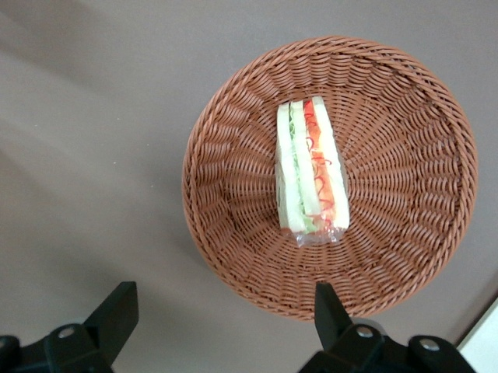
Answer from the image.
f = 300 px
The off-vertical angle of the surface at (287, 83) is 30 deg.
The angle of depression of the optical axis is 80 deg.
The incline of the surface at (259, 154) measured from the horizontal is 8 deg.
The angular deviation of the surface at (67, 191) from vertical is 90 deg.
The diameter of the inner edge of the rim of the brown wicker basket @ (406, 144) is 273 millimeters.
